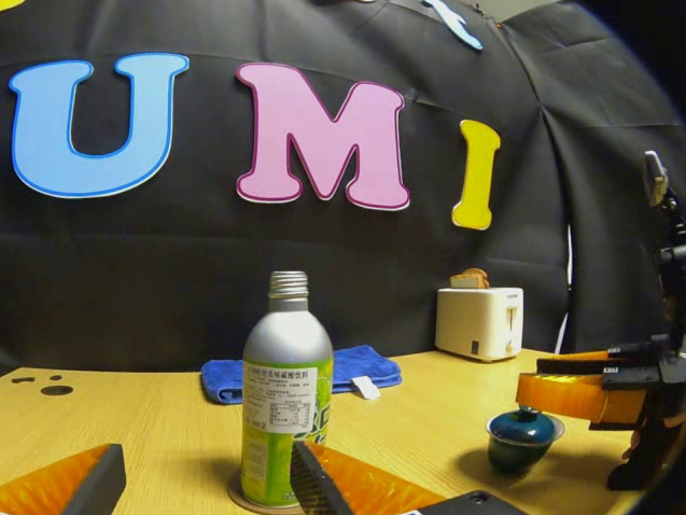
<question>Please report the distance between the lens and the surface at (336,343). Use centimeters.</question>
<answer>69.1 cm</answer>
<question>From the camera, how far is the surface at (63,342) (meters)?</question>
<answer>0.429 m</answer>
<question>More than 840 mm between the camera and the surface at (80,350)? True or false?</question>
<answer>false</answer>
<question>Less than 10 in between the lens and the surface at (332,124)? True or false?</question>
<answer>false</answer>
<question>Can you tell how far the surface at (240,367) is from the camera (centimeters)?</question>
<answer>52.6 cm</answer>
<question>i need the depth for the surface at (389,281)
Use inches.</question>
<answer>28.8 in</answer>
